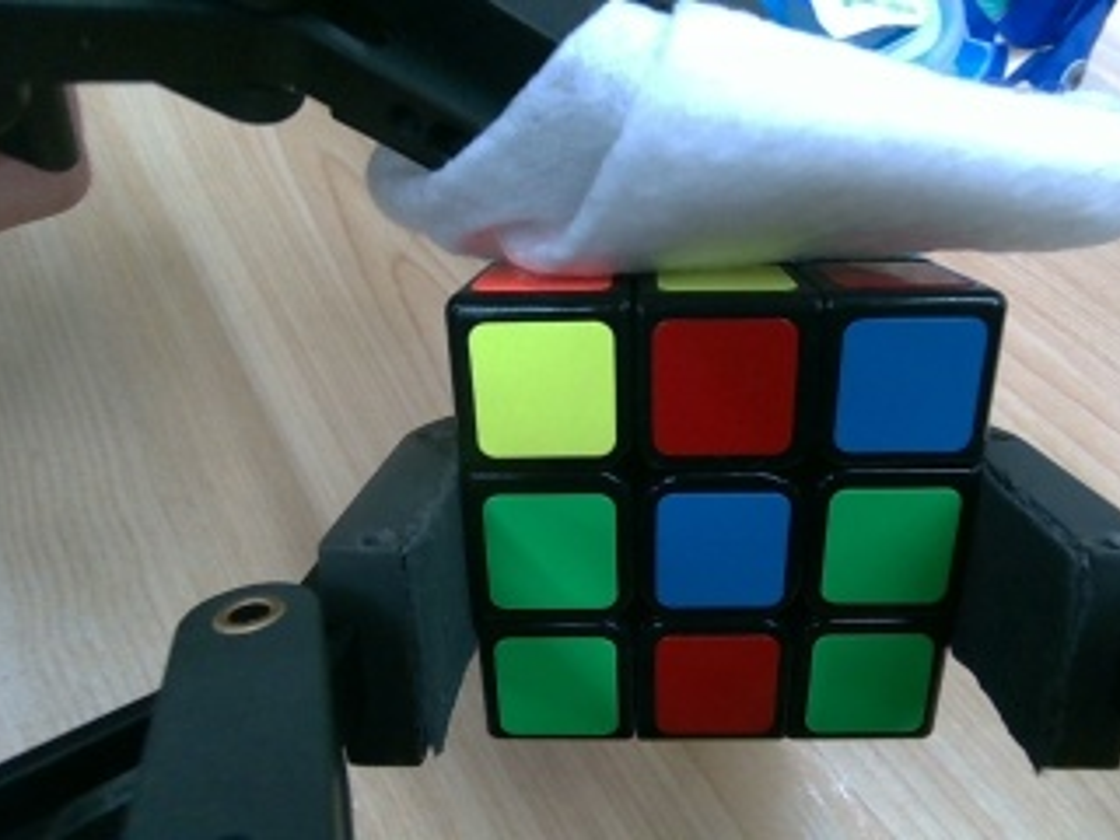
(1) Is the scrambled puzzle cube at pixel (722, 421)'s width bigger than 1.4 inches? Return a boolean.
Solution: true
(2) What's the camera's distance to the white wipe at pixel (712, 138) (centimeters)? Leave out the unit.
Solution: 6.3
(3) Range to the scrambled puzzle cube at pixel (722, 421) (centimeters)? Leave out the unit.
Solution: 7.6
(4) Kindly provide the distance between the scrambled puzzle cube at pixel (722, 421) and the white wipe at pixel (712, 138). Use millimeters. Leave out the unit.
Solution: 27
